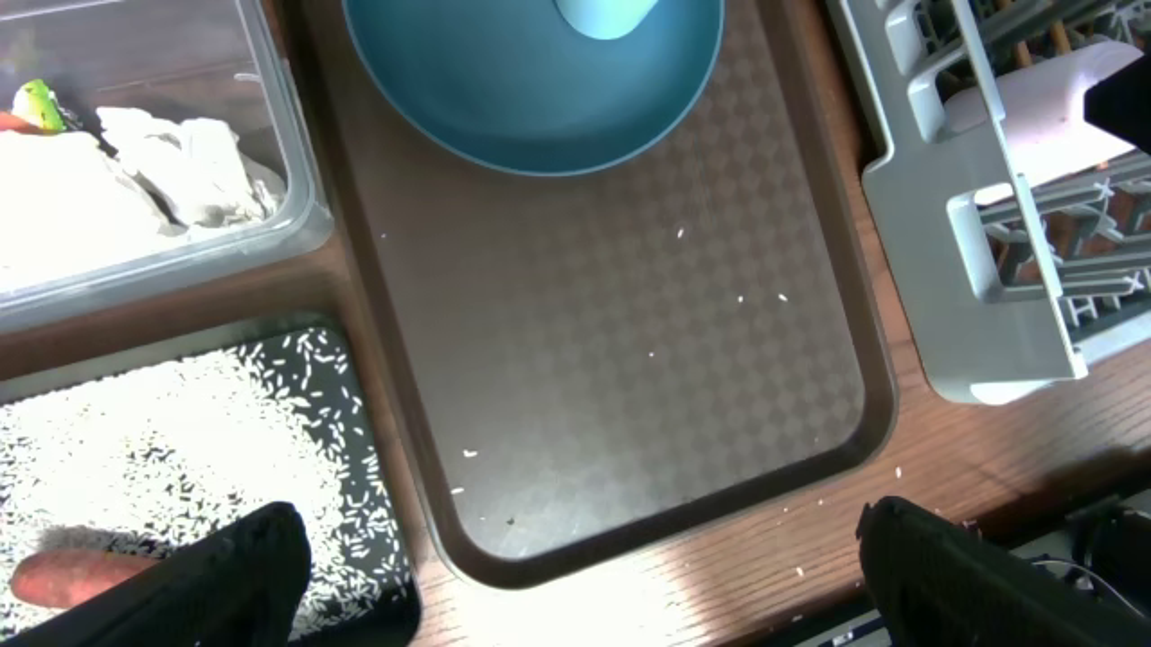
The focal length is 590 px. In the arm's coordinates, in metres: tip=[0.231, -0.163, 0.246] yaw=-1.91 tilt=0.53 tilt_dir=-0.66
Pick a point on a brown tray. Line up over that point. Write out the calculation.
Brown tray: pixel (624, 308)
Spot straight below the gripper: (499, 399)
Offset right in the picture ≈ 0.074 m
Offset up in the picture ≈ 0.056 m
Picture right, in the arm's axes = (cos(yaw), sin(yaw)) = (cos(-1.91), sin(-1.91)) = (-0.333, -0.943)
Picture up, in the arm's axes = (-sin(yaw), cos(yaw)) = (0.943, -0.333)
Move = offset right × picture right + offset up × picture up = 0.074 × (-0.333, -0.943) + 0.056 × (0.943, -0.333) = (0.028, -0.088) m
Target = tip + move = (0.231, -0.163) + (0.028, -0.088) = (0.259, -0.251) m
Length of the move = √(0.028² + (-0.088)²) = 0.092 m
Lined up to begin with (within 0.02 m)? 0.092 ≥ 0.02, so no
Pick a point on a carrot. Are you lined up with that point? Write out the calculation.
Carrot: pixel (62, 577)
Spot straight below the gripper: (499, 399)
Offset right in the picture ≈ -0.209 m
Offset up in the picture ≈ -0.083 m
Picture right, in the arm's axes = (cos(yaw), sin(yaw)) = (cos(-1.91), sin(-1.91)) = (-0.333, -0.943)
Picture up, in the arm's axes = (-sin(yaw), cos(yaw)) = (0.943, -0.333)
Move = offset right × picture right + offset up × picture up = -0.209 × (-0.333, -0.943) + (-0.083) × (0.943, -0.333) = (-0.009, 0.225) m
Target = tip + move = (0.231, -0.163) + (-0.009, 0.225) = (0.222, 0.062) m
Length of the move = √((-0.009)² + 0.225²) = 0.225 m
Lined up (within 0.02 m)? 0.225 ≥ 0.02, so no
